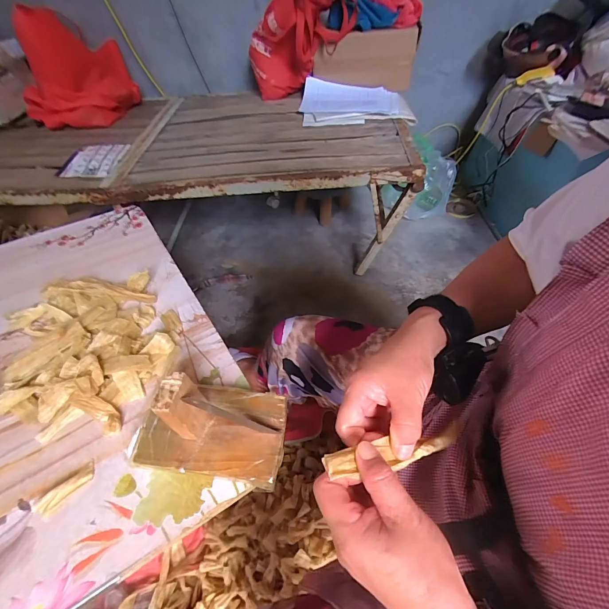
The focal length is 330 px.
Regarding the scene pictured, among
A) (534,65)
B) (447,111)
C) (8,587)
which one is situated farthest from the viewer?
(447,111)

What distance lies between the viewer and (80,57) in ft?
3.676

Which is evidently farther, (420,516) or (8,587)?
(8,587)

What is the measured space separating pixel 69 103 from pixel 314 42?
2.788ft

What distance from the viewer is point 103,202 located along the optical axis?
93.7cm

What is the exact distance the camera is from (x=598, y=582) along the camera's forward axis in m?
0.185

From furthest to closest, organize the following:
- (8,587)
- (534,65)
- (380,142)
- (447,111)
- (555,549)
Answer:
(447,111), (534,65), (380,142), (8,587), (555,549)

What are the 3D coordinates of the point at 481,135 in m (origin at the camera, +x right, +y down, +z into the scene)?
(0.621, -0.591, 1.161)

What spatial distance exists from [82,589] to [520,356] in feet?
1.346

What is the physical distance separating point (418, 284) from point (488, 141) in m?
0.573

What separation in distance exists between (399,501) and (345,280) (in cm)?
90.2

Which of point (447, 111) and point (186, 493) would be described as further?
point (447, 111)

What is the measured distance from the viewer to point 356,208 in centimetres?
121.6

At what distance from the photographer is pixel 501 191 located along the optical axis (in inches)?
43.51

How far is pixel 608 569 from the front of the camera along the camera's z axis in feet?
0.599

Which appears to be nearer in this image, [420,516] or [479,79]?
[420,516]

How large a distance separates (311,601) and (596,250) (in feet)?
1.272

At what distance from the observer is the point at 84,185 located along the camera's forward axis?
94.5cm

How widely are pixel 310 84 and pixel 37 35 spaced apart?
0.870 m

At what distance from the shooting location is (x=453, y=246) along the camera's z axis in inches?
45.41

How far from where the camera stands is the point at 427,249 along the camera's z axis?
115.3 cm

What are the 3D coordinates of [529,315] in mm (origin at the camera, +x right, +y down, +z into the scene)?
(187, 9, 274)

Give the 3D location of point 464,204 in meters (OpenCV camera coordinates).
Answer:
(0.601, -0.373, 1.241)
